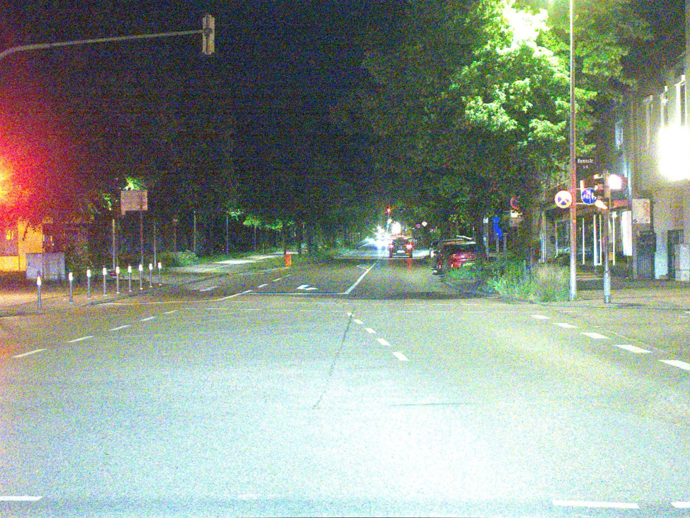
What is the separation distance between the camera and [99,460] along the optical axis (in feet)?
33.0

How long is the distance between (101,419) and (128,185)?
4794cm

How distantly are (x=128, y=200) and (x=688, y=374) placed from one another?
4484cm

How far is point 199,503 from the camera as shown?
28.1 ft

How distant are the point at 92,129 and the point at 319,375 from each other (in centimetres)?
4676

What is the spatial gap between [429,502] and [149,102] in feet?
169

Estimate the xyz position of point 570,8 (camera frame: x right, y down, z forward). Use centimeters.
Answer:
(610, -674, 3995)

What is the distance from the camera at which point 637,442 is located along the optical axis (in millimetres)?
11369

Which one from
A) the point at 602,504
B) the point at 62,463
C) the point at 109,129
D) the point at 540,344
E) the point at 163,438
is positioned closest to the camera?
the point at 602,504

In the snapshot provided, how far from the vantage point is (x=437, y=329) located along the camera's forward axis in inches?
1029

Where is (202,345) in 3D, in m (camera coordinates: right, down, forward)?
(-2.07, 1.24, 21.50)

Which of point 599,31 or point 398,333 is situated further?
point 599,31

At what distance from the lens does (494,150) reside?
4233cm

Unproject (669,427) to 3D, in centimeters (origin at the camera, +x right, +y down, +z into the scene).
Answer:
(267, 138, 1217)

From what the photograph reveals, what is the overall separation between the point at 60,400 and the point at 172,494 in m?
5.45

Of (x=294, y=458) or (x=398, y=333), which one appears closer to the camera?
(x=294, y=458)

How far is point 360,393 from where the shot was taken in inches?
575

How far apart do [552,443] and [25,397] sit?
534 cm

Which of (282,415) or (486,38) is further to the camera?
(486,38)

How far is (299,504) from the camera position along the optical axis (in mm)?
8430

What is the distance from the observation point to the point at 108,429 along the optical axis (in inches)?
469

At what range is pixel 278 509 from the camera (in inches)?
328

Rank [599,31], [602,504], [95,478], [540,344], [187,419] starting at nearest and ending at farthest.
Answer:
[602,504] < [95,478] < [187,419] < [540,344] < [599,31]
